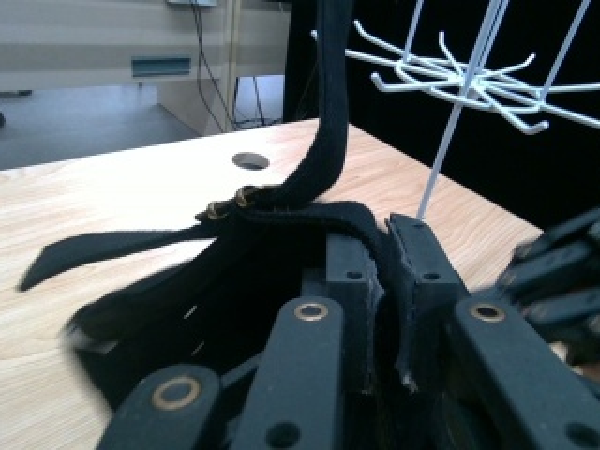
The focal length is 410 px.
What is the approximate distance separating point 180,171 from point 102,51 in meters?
1.066

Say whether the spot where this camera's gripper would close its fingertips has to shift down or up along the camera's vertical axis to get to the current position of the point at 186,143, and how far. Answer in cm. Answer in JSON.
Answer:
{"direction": "up", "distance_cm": 11.6}

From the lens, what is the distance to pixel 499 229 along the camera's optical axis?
503mm

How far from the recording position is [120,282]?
340 mm

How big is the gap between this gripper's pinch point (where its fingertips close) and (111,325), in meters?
0.086

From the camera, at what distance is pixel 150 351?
13.8 centimetres

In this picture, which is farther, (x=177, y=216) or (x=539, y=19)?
(x=539, y=19)

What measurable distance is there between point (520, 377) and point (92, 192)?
1.492 ft

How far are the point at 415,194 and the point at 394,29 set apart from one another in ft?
2.405

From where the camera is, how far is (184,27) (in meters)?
1.432

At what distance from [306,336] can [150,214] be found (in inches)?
15.14

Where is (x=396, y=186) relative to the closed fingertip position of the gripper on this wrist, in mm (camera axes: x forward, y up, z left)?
(445, 61, -115)

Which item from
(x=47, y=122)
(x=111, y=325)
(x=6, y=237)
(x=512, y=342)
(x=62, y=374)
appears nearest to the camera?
(x=512, y=342)

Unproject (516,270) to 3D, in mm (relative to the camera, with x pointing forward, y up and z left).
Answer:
(189, -22, -105)

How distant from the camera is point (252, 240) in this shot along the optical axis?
0.125 m

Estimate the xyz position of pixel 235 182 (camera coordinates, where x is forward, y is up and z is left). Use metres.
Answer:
(0.494, 0.050, 0.076)

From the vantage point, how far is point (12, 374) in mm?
267

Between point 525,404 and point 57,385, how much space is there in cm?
29.0

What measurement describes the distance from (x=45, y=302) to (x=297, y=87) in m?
1.288

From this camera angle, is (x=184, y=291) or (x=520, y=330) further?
(x=184, y=291)

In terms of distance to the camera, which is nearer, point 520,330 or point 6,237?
point 520,330

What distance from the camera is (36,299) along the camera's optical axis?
1.035ft

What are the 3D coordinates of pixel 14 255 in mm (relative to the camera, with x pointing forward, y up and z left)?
(348, -25, 231)

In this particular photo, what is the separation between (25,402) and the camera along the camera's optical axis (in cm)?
25.4

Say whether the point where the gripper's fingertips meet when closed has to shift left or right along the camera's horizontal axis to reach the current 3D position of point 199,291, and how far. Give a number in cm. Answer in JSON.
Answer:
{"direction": "left", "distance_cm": 5.2}

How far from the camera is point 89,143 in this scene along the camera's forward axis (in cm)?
165.0

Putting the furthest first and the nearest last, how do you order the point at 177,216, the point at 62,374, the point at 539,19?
the point at 539,19, the point at 177,216, the point at 62,374
